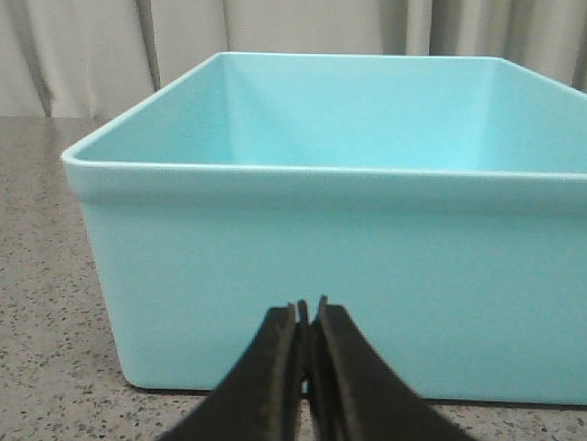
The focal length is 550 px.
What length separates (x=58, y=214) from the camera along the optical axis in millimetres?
408

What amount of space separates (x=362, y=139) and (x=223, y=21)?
0.246 m

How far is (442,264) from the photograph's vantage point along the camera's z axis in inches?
7.65

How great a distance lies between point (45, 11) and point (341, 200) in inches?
23.22

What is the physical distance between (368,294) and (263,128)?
1.007ft

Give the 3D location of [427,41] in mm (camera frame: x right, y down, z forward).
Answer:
(155, -208, 637)

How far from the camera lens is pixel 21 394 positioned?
233mm

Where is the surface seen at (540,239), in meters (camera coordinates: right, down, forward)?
(0.084, 0.007, 0.188)

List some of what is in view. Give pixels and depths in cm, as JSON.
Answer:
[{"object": "blue box", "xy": [394, 228], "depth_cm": 18.9}]

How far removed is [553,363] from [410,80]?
30.0cm

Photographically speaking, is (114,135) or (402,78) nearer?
(114,135)

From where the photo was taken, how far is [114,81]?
2.152ft

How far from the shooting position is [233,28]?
2.081 feet

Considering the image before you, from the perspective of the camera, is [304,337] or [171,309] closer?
[304,337]

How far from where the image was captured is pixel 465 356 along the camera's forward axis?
21.3 cm

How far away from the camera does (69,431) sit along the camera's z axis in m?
0.214

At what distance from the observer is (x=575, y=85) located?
2.223 ft

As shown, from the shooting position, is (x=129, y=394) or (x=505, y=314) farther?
(x=129, y=394)
